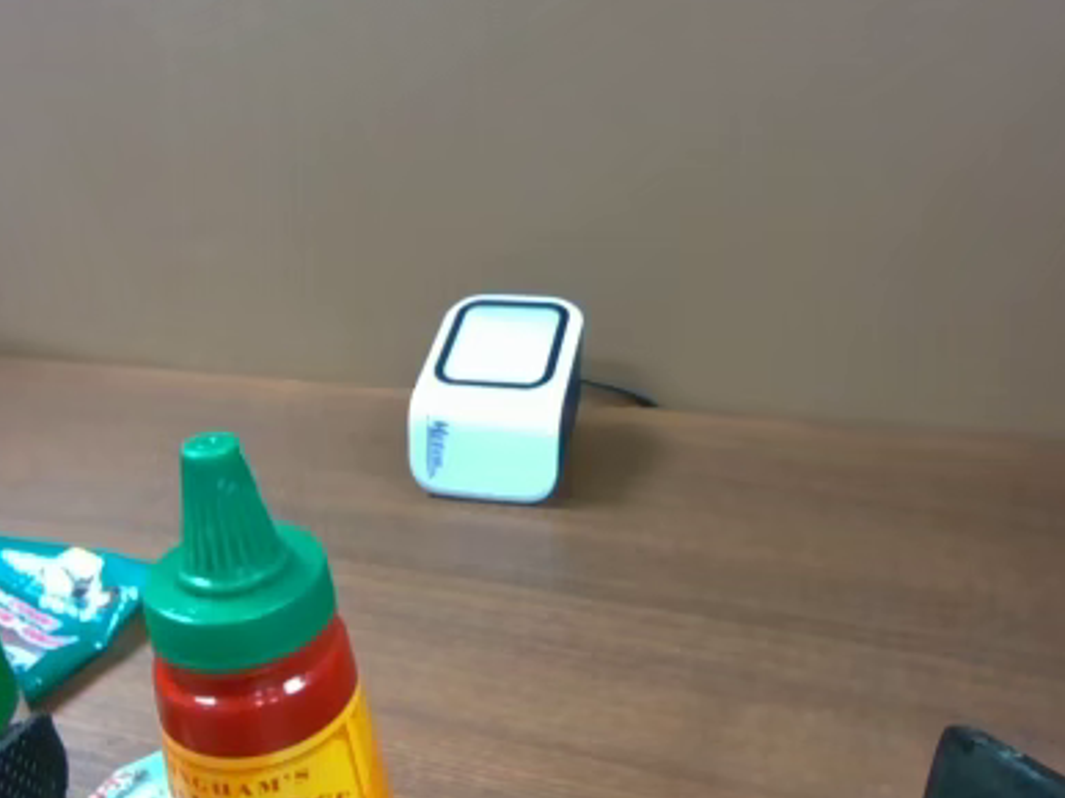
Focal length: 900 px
(1) Pulled directly away from the camera, would the scanner at (499, 394) lead the way ahead of the bottle at (262, 749)?
Solution: Yes.
(2) To close the gap between the bottle at (262, 749) and the scanner at (499, 394) by moving only the scanner at (499, 394), which way should the arm slide it in the image, right or left?
Solution: Left.
(3) Which way would a fan aimed from the scanner at (499, 394) at the bottle at (262, 749) push the air, right or left as seen by the camera?
Solution: Left.
